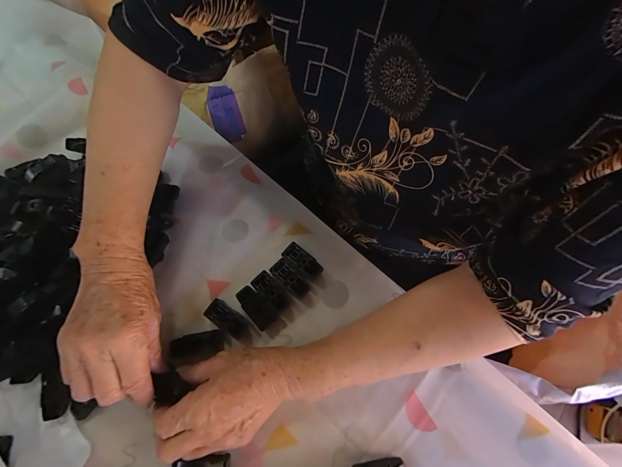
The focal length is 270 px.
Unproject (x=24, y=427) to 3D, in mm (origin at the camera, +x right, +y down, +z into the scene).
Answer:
(-290, 196, 275)

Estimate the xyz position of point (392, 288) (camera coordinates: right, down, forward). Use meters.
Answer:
(0.100, 0.068, 0.331)

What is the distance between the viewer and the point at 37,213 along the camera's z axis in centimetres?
30.5

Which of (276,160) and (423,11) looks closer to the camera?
(423,11)

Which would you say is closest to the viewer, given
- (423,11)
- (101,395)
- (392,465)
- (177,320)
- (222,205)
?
(423,11)

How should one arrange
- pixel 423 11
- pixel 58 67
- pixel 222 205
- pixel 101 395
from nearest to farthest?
pixel 423 11 < pixel 101 395 < pixel 222 205 < pixel 58 67

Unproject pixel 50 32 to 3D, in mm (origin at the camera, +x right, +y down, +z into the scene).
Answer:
(-413, -318, 430)

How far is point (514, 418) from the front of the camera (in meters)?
0.275

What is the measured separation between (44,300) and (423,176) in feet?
1.342

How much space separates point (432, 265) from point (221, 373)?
12.66 inches

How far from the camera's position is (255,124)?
46.6 centimetres

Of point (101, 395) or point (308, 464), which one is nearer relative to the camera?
point (101, 395)

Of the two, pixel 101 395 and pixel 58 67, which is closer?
pixel 101 395

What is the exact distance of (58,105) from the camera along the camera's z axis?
38.1 centimetres

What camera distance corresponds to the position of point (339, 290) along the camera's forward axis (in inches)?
12.62

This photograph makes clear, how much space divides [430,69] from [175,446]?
36.7 centimetres

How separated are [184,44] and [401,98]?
0.202 metres

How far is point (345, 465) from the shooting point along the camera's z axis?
0.265 meters

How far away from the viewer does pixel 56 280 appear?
0.292 metres

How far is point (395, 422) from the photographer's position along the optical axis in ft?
0.903

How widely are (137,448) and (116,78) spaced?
1.177 feet

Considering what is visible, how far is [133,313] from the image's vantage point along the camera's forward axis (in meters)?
0.238

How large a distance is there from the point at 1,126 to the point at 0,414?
1.185 feet
